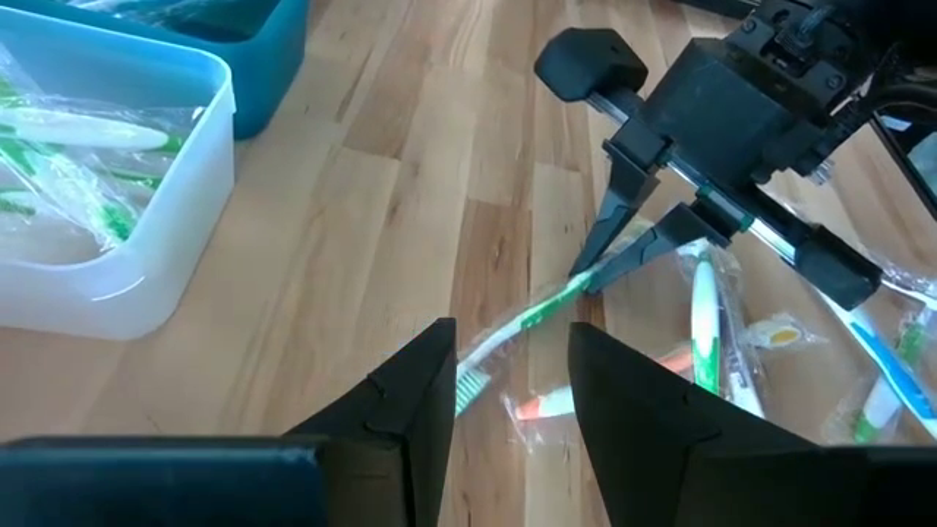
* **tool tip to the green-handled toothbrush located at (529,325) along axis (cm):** 14
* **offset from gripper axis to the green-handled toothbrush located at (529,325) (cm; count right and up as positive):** 2, -6
